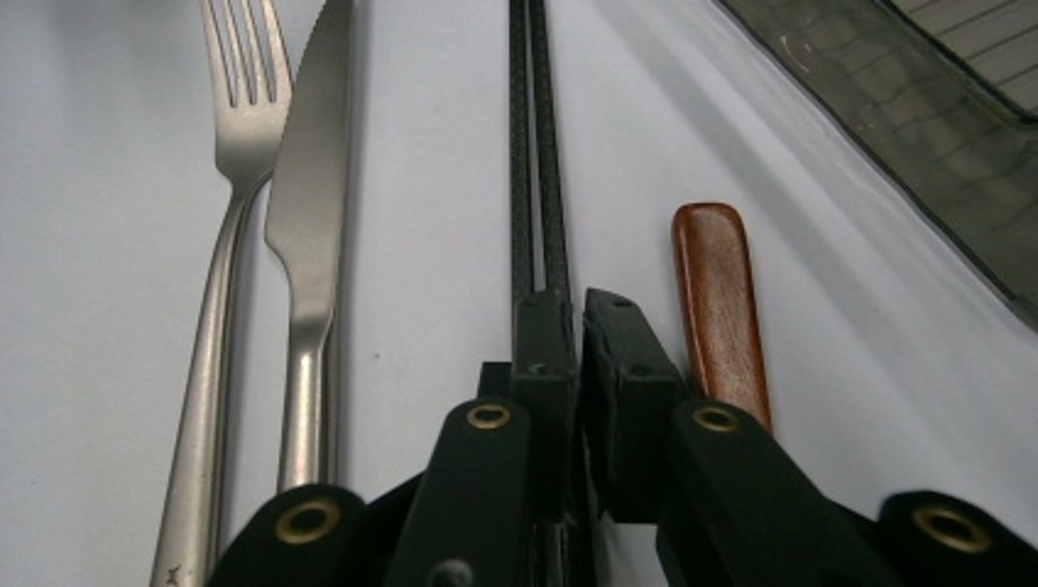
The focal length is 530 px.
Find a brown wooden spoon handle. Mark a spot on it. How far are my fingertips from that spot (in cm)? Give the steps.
Where the fingertips would meet: at (560, 324), depth ≈ 11.2 cm
Brown wooden spoon handle: at (711, 253), depth ≈ 11.8 cm
Forward = object depth − fingertip depth = 11.8 − 11.2 = 0.6 cm
Right of the fingertips ≈ 3.4 cm
Down from the fingertips ≈ -1.5 cm
Straight-line distance = √(forward² + right² + down²) = √(0.6² + 3.4² + (-1.5)²) = 3.8 cm
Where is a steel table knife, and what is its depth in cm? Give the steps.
Position in the image: (307, 191)
Edge pixels: (267, 243), (338, 246)
Size in pixels = √((338 − 267)² + (246 − 243)²) = 71 px
Real size ≈ 1.9 cm
Depth = focal length × real size ÷ size in pixels = 530 × 1.9 ÷ 71 = 14.2 cm
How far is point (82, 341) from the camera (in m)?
0.132
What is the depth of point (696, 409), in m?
0.069
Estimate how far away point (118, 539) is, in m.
0.112
